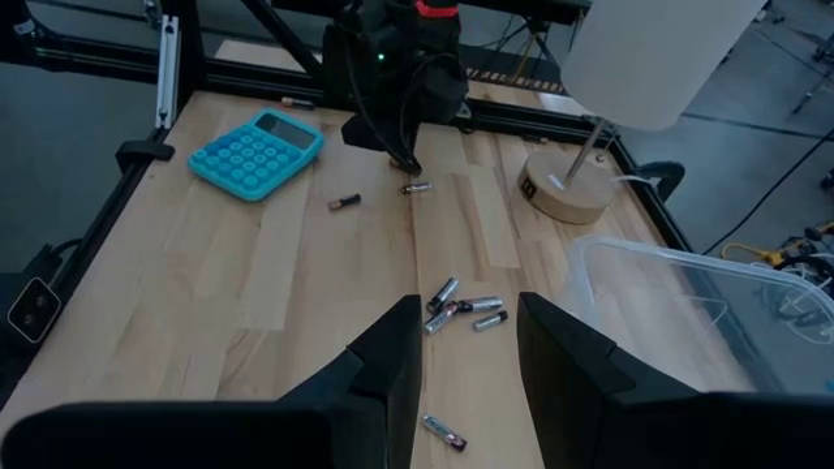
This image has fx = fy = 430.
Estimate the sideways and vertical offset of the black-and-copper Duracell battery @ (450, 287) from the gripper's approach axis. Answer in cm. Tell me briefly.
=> Go 2.0 cm right and 16.5 cm down.
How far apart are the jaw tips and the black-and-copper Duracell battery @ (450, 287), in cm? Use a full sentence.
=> The distance separating the black-and-copper Duracell battery @ (450, 287) from the fingertips is 37.2 cm.
